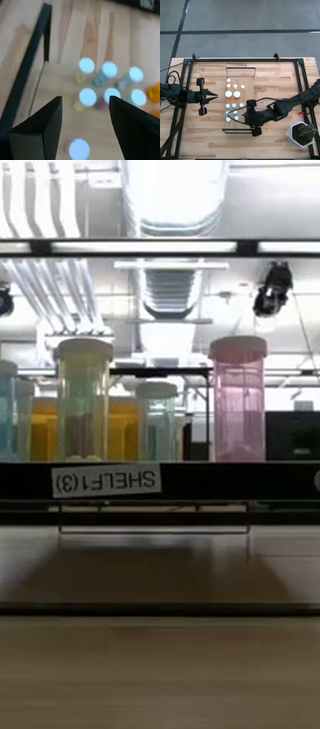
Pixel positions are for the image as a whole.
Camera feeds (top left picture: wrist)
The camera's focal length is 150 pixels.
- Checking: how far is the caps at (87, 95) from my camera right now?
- ~8.3 in
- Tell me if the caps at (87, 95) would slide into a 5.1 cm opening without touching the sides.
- yes
